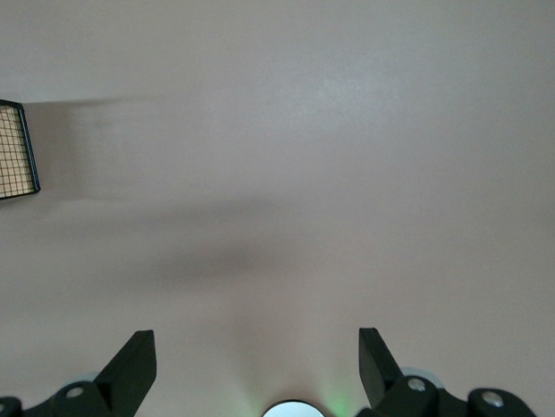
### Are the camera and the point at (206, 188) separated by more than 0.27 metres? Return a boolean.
True

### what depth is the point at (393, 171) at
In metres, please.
Roughly 0.613 metres.

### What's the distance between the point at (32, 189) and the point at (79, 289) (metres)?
Roughly 0.208 metres.

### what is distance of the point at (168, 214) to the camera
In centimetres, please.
Roughly 64.2 centimetres.

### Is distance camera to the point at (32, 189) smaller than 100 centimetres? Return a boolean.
True

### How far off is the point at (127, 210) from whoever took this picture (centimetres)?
Roughly 64.3 centimetres.

